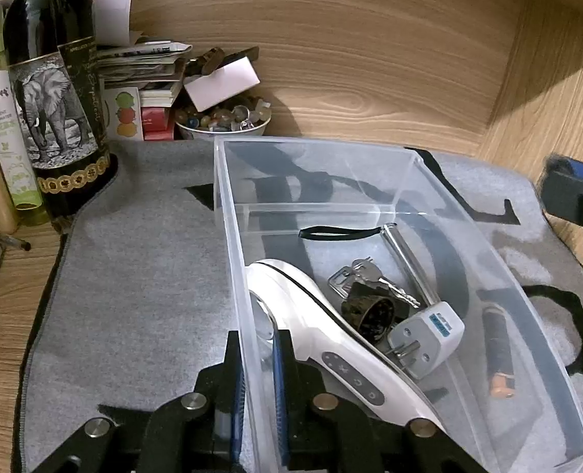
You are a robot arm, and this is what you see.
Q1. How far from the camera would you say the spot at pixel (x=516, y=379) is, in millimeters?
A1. The spot at pixel (x=516, y=379) sits about 143 mm away.

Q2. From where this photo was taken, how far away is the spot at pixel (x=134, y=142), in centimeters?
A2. The spot at pixel (x=134, y=142) sits about 26.8 cm away.

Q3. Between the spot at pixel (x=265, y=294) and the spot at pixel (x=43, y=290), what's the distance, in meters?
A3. Roughly 0.179 m.

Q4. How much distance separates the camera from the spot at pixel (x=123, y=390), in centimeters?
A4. The depth is 14.0 cm.

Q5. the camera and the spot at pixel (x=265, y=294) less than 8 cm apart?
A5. No

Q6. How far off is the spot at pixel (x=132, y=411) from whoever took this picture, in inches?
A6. Somewhere near 5.2 in.

